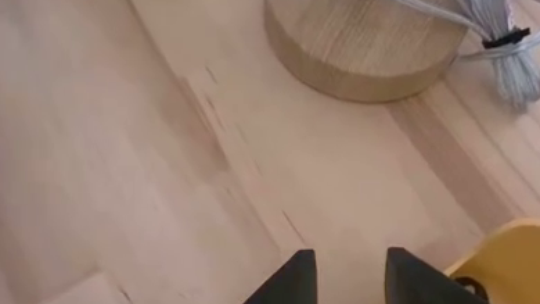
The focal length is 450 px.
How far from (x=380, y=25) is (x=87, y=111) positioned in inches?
7.65

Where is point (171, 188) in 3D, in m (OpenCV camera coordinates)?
(-0.060, 0.022, 0.280)

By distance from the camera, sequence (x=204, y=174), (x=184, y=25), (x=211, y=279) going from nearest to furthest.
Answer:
(x=211, y=279), (x=204, y=174), (x=184, y=25)

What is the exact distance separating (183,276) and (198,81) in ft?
0.424

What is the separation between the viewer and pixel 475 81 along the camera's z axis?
0.312m

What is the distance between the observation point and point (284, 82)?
12.21 inches

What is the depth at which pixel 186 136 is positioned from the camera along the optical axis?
0.294m

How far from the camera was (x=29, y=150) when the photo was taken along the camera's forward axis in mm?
289

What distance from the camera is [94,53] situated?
0.318m

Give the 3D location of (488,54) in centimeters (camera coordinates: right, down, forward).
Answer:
(14.3, -6.4, 28.6)

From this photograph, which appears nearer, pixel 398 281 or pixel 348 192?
pixel 398 281

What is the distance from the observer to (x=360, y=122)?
29.8cm

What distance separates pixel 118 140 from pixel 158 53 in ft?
0.223

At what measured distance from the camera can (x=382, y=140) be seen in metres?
0.293

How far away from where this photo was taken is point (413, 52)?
0.281 m

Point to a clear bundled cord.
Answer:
(497, 0)

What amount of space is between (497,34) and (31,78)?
0.993 feet

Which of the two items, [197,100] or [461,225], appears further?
[197,100]
